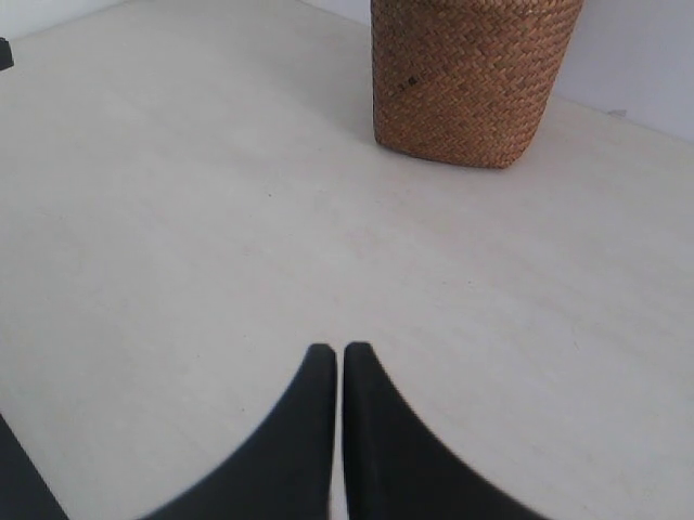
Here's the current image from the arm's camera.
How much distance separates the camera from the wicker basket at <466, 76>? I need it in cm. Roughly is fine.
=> Looks like 49 cm.
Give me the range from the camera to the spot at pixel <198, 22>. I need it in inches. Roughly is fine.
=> Roughly 34 in.
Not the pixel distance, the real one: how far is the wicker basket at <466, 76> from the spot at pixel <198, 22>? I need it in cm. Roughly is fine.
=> That's roughly 54 cm.
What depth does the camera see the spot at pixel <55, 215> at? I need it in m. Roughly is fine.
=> Looks like 0.54 m.
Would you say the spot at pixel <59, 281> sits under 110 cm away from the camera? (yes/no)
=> Yes
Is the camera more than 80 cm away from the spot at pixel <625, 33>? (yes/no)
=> No
